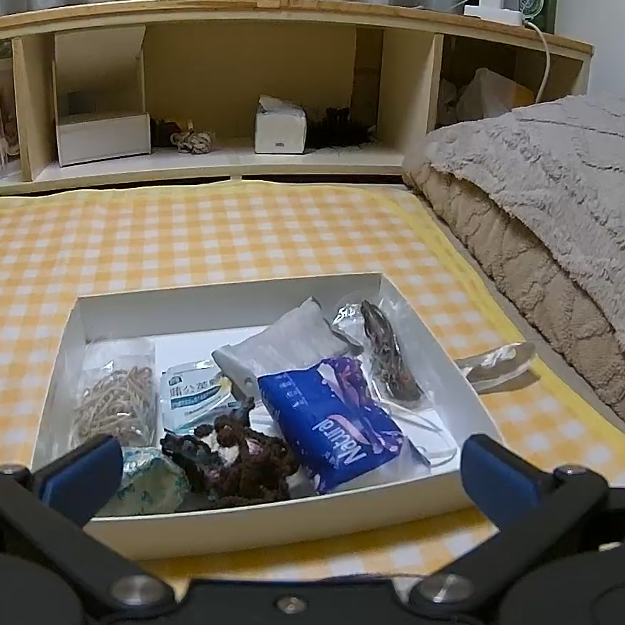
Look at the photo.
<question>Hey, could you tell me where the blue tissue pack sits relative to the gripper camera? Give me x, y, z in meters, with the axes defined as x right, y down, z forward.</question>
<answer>0.019, 0.068, 0.336</answer>
